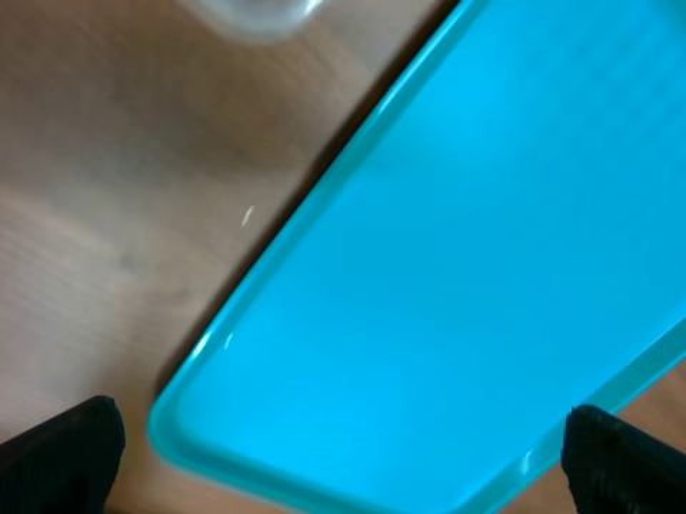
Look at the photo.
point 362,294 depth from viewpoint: 295 millimeters
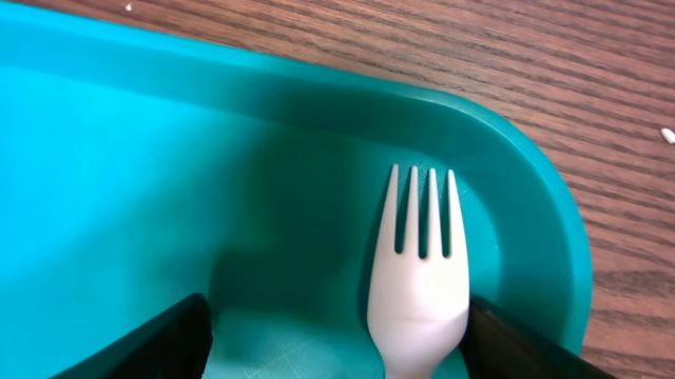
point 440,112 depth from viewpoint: 82 millimeters
